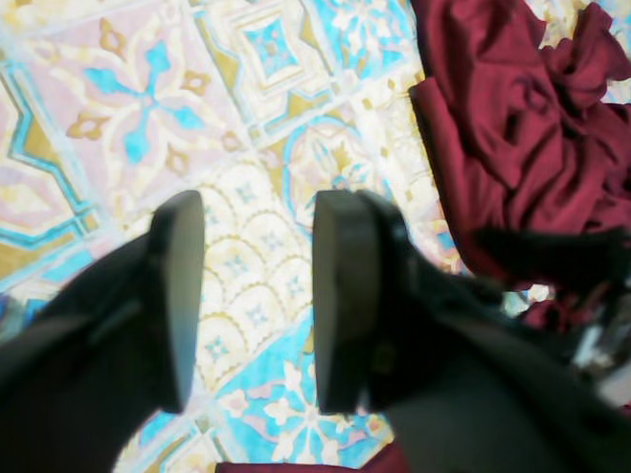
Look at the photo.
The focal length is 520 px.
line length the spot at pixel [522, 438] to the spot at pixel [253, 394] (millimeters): 199
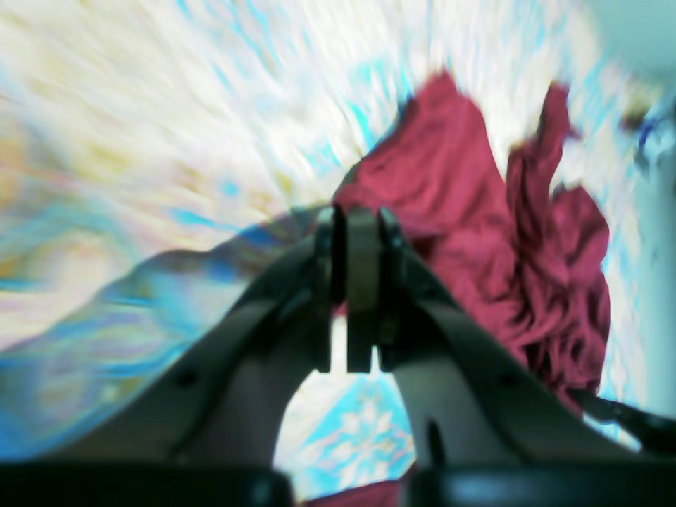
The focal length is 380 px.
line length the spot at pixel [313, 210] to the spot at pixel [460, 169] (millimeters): 174
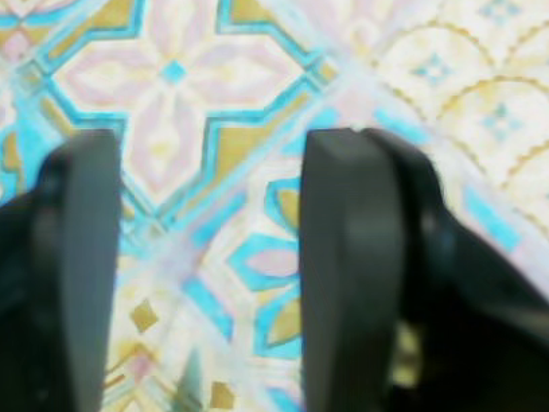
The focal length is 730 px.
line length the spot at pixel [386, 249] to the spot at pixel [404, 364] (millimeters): 16
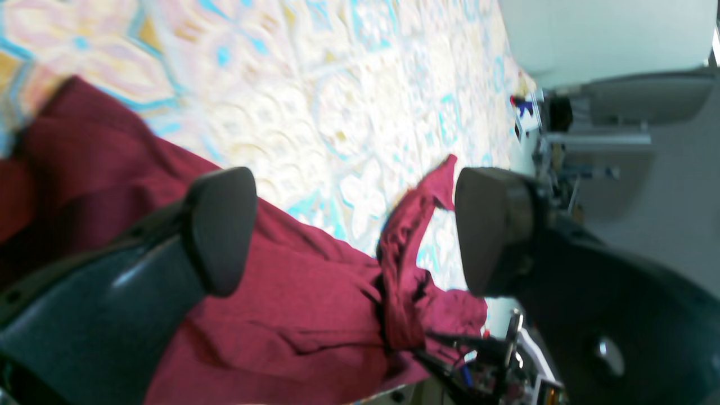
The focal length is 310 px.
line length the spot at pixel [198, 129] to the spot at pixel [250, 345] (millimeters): 144
